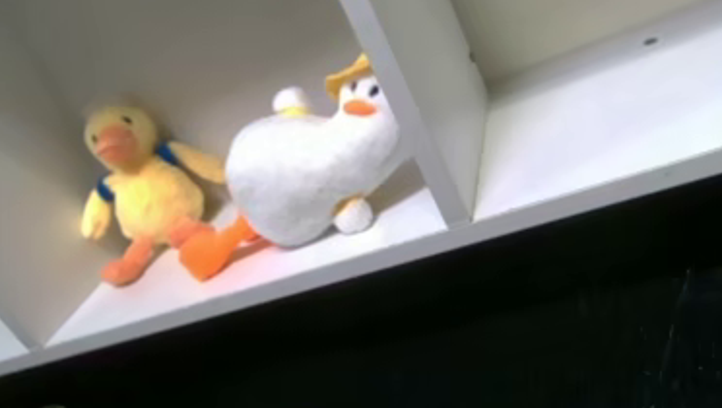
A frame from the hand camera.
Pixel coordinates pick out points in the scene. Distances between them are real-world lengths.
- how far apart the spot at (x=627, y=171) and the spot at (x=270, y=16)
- about 269 millimetres
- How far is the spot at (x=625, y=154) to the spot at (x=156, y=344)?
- about 439 millimetres
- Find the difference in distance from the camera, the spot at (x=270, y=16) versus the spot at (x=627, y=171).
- about 161 millimetres
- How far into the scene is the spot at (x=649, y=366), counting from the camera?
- about 296 millimetres
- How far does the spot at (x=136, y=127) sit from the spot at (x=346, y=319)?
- about 206 millimetres
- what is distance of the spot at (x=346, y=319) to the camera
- about 458 millimetres
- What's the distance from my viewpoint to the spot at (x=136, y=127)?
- about 469 millimetres
